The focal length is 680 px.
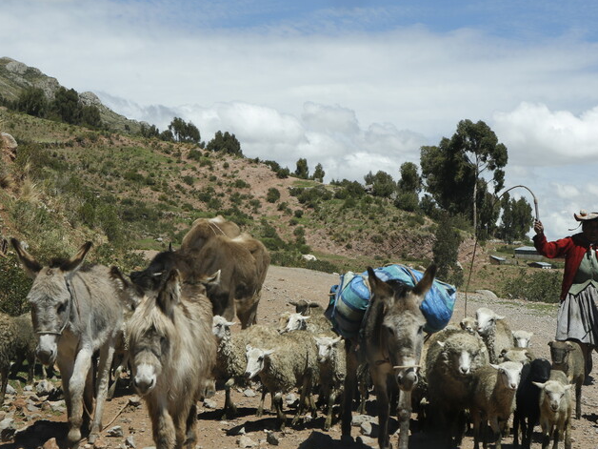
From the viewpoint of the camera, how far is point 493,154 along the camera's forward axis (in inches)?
2180

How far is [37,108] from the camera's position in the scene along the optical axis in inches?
3022

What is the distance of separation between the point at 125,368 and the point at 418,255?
46.2 metres

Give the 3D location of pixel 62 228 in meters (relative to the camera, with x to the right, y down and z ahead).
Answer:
(-6.13, 0.10, 17.81)

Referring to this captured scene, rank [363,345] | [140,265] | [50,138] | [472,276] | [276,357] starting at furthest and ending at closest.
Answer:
[50,138], [472,276], [140,265], [276,357], [363,345]

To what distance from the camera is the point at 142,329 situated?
19.4 ft

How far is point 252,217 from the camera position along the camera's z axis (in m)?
59.3

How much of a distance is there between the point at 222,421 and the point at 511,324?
46.4 ft

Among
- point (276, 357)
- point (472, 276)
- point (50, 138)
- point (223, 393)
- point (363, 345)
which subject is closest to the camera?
point (363, 345)

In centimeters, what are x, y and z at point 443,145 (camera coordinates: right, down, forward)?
(1367, -749, 6396)

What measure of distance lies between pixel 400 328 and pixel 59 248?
11.4 metres

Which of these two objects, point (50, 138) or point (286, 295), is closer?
point (286, 295)

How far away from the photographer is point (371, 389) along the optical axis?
11.4 m

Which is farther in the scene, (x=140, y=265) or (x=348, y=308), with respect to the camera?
(x=140, y=265)

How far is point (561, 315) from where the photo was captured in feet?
31.9

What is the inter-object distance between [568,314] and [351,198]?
180 feet

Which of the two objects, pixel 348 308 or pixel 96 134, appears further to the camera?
pixel 96 134

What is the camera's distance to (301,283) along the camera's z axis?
87.5ft

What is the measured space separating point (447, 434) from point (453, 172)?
2104 inches

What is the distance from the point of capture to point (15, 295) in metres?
11.5

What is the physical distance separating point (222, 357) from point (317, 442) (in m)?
2.41

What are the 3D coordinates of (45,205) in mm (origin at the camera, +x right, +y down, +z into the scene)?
(-7054, -533, 19100)

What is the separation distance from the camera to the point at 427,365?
28.8ft
